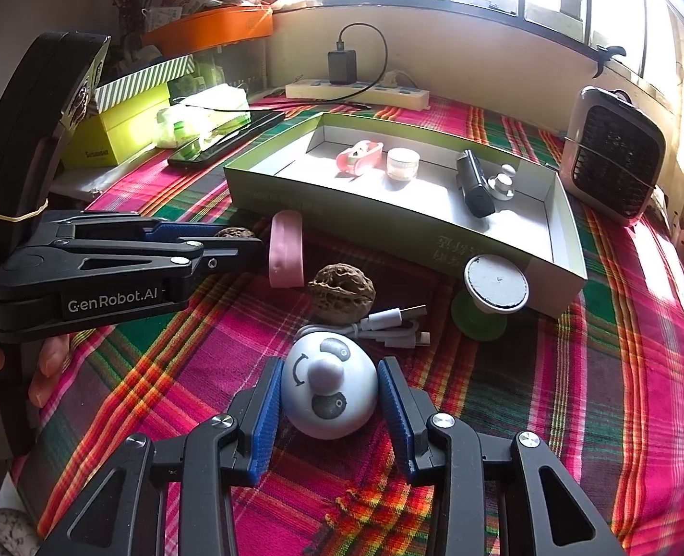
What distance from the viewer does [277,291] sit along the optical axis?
0.533 feet

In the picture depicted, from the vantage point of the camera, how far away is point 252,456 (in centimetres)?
6.7

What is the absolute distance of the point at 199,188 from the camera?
0.250 m

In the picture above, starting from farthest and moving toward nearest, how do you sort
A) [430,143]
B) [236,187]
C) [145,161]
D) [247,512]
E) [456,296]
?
[145,161] > [430,143] > [236,187] > [456,296] > [247,512]

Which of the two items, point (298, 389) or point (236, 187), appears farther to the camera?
point (236, 187)

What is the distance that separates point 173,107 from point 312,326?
0.387m

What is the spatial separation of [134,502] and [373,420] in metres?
0.096

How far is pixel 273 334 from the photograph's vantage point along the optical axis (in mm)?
144

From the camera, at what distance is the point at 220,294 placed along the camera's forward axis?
6.39 inches

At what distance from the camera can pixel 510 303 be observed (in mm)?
117

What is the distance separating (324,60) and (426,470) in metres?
0.690

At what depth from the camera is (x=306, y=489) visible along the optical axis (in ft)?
0.307

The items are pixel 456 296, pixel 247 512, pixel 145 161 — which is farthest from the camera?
pixel 145 161

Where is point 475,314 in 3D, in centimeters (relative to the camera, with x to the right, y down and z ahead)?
(6.8, 1.8, 13.8)

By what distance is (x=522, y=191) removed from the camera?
0.233 m

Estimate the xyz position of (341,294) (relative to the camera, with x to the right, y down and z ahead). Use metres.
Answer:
(0.000, 0.007, 0.131)

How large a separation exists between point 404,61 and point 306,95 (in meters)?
0.213

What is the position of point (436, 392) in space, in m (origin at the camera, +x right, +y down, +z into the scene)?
(0.043, 0.051, 0.122)

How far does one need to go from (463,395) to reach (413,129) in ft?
0.766

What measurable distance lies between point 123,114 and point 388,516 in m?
0.536

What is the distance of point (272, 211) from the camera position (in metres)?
0.197

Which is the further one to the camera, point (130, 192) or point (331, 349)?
point (130, 192)

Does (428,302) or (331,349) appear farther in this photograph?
(428,302)
